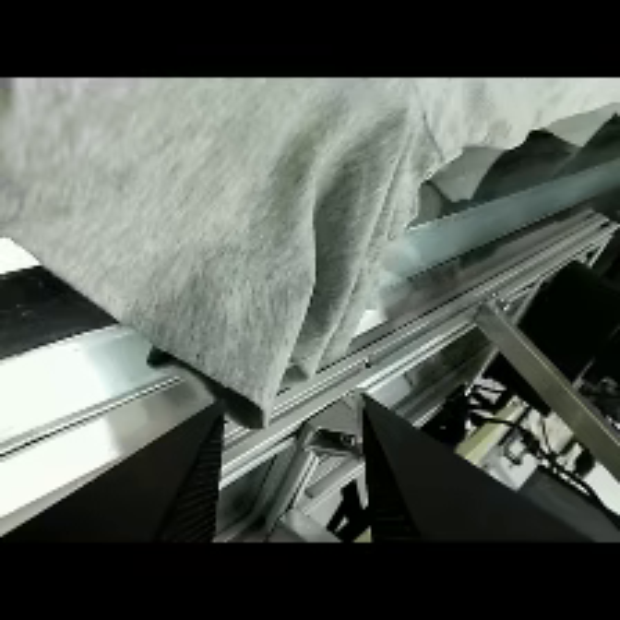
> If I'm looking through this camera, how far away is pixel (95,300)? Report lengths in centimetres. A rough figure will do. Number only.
18
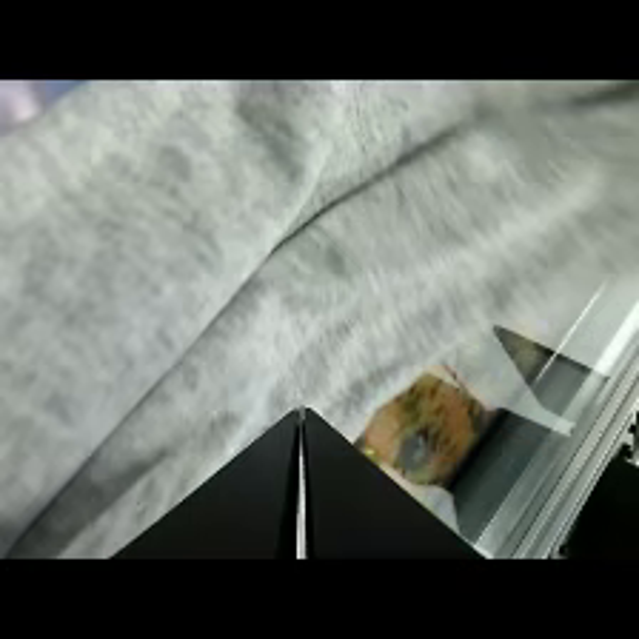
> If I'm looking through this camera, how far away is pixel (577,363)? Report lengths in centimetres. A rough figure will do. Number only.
49
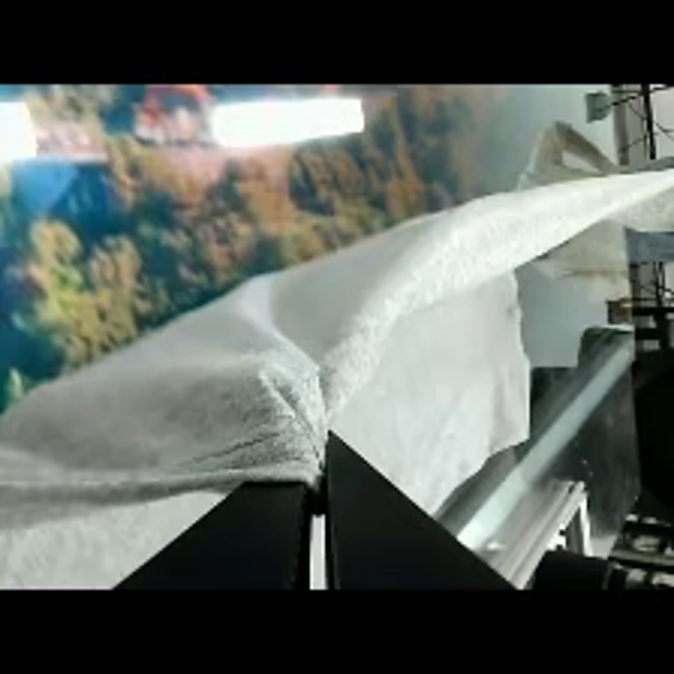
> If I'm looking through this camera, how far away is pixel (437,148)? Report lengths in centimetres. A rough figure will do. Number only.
63
